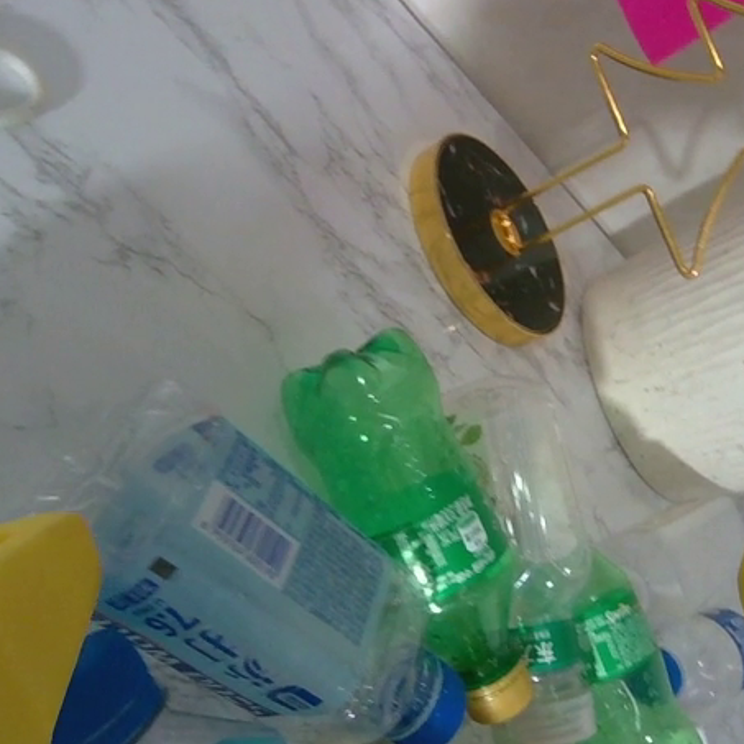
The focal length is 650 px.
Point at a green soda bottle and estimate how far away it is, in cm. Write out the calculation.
Position in the image: (406, 501)
Endpoints: (339, 352), (491, 683)
Span in the image = √((491 − 339)² + (683 − 352)²) = 364 px
True span ≈ 14.5 cm
Distance = focal length × true span ÷ span in the image = 650 × 14.5 ÷ 364 = 25.9 cm
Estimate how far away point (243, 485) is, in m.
0.178
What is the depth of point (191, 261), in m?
0.263
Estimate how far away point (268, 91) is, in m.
0.339
